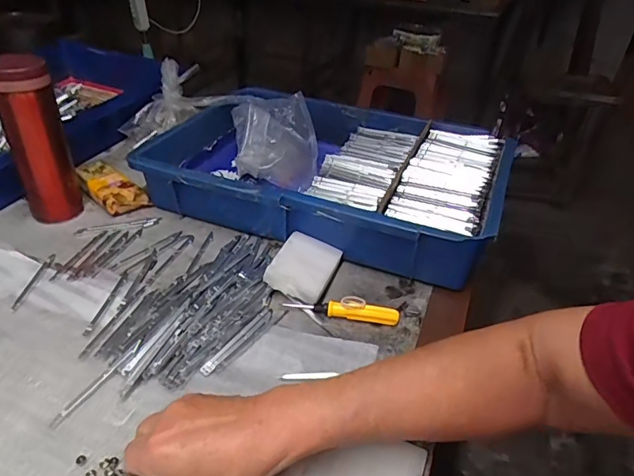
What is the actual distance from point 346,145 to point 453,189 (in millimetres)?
184

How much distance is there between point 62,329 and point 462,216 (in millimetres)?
405

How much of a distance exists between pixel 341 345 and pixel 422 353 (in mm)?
117

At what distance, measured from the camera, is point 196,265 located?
51.3 cm

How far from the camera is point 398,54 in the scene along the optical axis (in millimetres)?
1488

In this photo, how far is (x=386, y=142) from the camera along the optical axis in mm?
655

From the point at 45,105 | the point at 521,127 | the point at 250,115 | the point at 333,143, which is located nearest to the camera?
the point at 45,105

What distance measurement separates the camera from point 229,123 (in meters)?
0.692

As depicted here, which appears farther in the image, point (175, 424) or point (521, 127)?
point (521, 127)

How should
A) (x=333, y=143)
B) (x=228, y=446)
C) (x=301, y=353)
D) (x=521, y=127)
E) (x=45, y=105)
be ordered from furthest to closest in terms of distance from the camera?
(x=521, y=127) > (x=333, y=143) > (x=45, y=105) > (x=301, y=353) > (x=228, y=446)

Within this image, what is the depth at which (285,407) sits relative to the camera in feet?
0.965

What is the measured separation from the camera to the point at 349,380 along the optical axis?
0.311 meters

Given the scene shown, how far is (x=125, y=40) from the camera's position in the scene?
6.087ft

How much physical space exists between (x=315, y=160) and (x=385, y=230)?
9.66 inches

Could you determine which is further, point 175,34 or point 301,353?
point 175,34

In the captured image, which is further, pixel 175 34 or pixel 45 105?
pixel 175 34

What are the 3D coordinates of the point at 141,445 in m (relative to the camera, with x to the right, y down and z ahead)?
(-0.105, 0.125, 0.282)

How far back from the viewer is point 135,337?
1.398 feet

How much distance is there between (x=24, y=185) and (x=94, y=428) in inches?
12.41

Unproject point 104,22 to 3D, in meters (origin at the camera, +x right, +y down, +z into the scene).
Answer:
(-0.849, -0.861, 1.871)

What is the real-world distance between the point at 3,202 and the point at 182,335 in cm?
31.7

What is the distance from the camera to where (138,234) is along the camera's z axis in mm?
555

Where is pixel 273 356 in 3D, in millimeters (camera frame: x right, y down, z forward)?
(-39, 106, 420)
